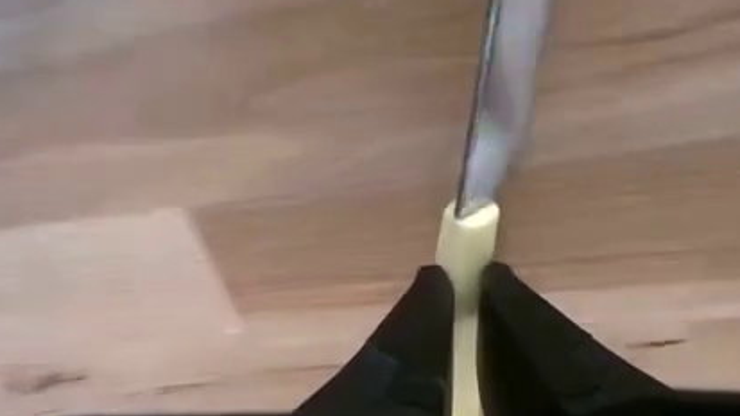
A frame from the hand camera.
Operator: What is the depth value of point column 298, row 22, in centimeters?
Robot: around 10.0 cm
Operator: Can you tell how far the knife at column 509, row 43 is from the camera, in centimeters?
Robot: around 9.6 cm
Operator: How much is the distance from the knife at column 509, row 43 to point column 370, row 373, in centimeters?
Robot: around 6.0 cm
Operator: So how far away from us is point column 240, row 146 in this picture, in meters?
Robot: around 0.117 m
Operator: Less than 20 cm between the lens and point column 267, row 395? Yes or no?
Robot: yes
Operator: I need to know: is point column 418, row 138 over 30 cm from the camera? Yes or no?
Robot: no
